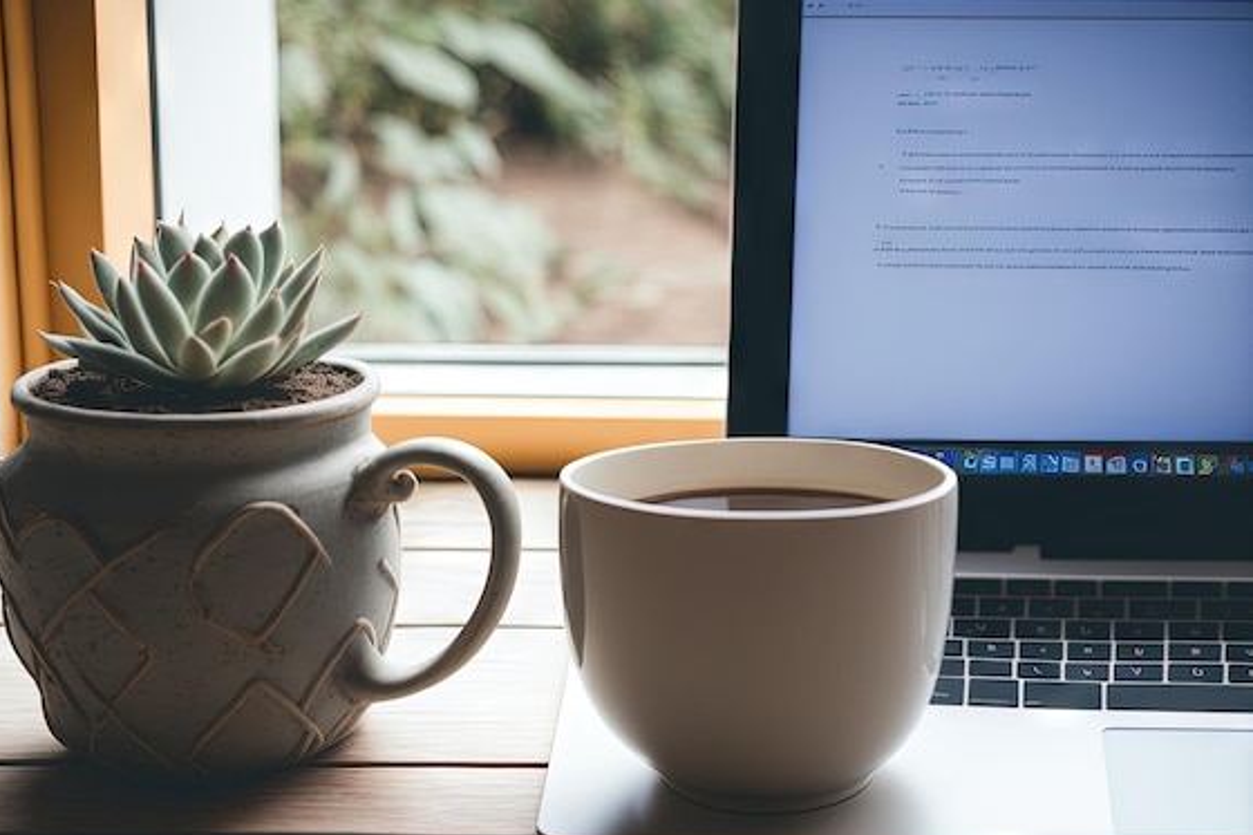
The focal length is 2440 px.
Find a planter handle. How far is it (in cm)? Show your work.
Position in the image: (500, 576)
Edge pixels: (415, 692), (455, 442)
Size in the image = sqrt((455 - 415)^2 + (692 - 442)^2) = 253 px
Physical size ≈ 6.6 cm
Distance = focal length * physical size / size in the image = 2440 * 6.6 / 253 = 63.7 cm
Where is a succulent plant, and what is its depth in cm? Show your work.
Position in the image: (202, 312)
Edge pixels: (43, 334), (356, 316)
Size in the image = sqrt((356 - 43)^2 + (334 - 316)^2) = 314 px
Physical size ≈ 8.1 cm
Distance = focal length * physical size / size in the image = 2440 * 8.1 / 314 = 62.9 cm
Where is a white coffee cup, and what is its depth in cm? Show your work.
Position in the image: (757, 610)
Edge pixels: (564, 578), (940, 641)
Size in the image = sqrt((940 - 564)^2 + (641 - 578)^2) = 381 px
Physical size ≈ 9.3 cm
Distance = focal length * physical size / size in the image = 2440 * 9.3 / 381 = 59.6 cm
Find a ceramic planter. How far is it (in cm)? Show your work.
Position in the image: (218, 576)
Edge pixels: (3, 589), (517, 558)
Size in the image = sqrt((517 - 3)^2 + (589 - 558)^2) = 515 px
Physical size ≈ 13.2 cm
Distance = focal length * physical size / size in the image = 2440 * 13.2 / 515 = 62.5 cm
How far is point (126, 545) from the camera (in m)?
0.613
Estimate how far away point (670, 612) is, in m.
0.590
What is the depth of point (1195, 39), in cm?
73.5
